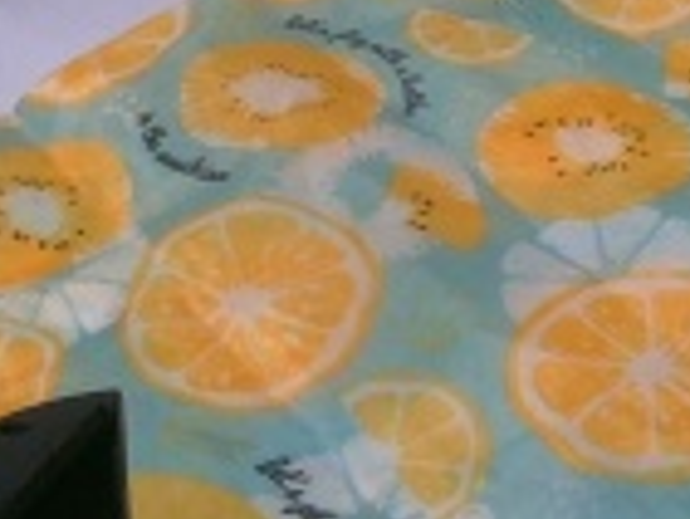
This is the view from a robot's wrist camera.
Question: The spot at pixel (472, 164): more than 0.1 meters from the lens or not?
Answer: Yes

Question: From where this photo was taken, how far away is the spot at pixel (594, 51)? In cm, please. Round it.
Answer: About 26 centimeters

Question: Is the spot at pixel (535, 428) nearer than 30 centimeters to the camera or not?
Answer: Yes

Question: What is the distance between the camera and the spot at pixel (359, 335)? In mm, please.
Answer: About 204 millimeters

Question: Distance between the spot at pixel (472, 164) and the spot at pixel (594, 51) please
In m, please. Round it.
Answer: About 0.05 meters

